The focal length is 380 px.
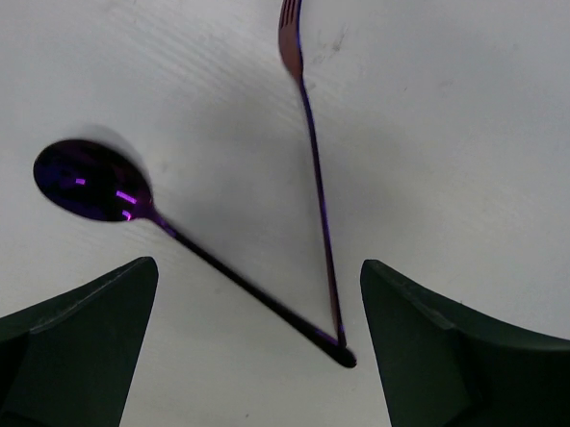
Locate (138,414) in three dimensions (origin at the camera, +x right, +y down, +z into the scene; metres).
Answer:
(-0.093, 0.127, 0.230)

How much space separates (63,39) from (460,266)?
0.796ft

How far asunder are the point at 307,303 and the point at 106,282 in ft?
0.44

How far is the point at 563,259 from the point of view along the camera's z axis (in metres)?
0.23

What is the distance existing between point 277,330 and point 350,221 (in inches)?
3.09

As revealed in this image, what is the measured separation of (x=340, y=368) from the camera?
0.24 metres

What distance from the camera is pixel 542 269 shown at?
0.766 feet

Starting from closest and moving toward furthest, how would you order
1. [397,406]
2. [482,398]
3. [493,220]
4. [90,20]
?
[482,398], [397,406], [90,20], [493,220]

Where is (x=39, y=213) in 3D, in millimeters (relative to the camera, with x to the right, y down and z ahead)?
(-128, 0, 190)

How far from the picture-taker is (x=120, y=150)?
0.19 m

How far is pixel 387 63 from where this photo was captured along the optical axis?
191mm

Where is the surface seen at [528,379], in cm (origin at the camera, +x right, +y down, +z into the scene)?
(3.4, 2.3, 5.3)

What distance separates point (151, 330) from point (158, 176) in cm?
9.1

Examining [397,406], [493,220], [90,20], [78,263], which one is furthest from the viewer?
[493,220]

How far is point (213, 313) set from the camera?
0.710ft

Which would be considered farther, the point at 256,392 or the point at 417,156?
the point at 256,392

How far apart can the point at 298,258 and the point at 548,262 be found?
0.15 metres

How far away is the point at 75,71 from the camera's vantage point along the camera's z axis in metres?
0.17

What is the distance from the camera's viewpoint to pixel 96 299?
0.321 feet

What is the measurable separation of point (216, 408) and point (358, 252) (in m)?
0.14

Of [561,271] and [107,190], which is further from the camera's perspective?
[561,271]

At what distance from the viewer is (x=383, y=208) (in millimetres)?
211

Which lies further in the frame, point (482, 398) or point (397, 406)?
point (397, 406)
